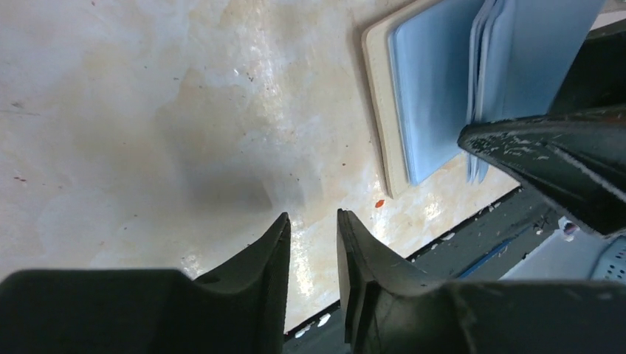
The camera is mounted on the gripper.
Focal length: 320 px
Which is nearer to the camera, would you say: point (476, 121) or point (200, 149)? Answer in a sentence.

Pretty sure it's point (200, 149).

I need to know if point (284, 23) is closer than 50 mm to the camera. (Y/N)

N

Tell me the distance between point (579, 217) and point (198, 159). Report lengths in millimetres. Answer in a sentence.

It comes to 177 mm.

